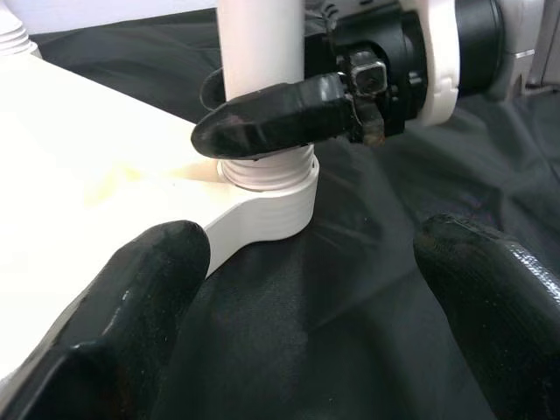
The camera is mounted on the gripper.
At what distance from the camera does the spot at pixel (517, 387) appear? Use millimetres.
61 millimetres
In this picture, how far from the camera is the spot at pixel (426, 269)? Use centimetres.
9.2 centimetres
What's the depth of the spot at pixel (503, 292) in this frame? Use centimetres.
6.5 centimetres
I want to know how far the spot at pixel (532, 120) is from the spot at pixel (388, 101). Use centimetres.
22.0 centimetres
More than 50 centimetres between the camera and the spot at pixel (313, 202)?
no
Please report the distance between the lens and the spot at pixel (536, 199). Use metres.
0.211 metres
